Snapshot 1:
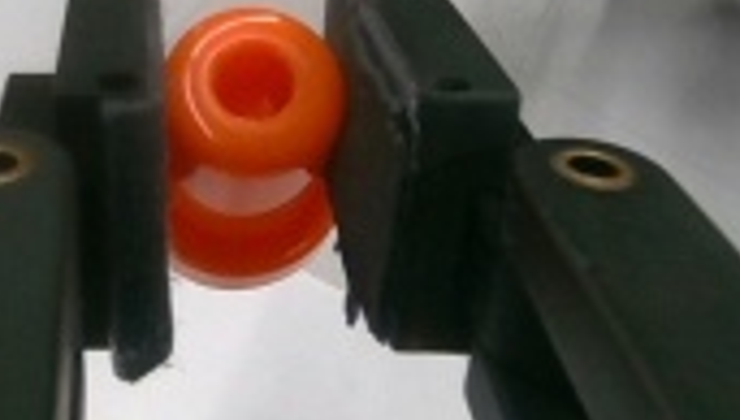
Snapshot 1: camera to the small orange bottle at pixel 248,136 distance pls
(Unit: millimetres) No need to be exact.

97

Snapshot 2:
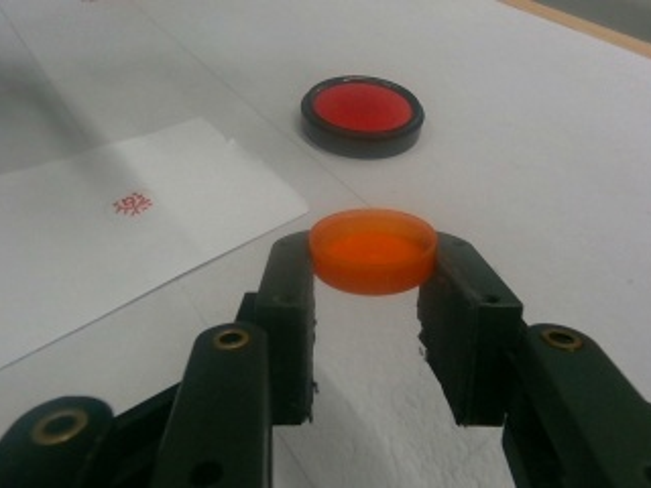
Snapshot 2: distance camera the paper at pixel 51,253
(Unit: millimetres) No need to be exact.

179

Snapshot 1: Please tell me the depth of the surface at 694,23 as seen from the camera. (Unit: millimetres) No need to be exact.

359

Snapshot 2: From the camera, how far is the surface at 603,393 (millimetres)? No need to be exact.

56

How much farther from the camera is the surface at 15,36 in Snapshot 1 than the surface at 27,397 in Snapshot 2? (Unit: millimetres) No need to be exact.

98

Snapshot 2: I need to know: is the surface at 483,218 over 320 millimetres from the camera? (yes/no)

no

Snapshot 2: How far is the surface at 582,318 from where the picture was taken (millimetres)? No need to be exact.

169

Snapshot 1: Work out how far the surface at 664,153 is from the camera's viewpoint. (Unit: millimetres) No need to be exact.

307

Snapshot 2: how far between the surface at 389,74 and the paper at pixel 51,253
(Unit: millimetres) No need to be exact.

231

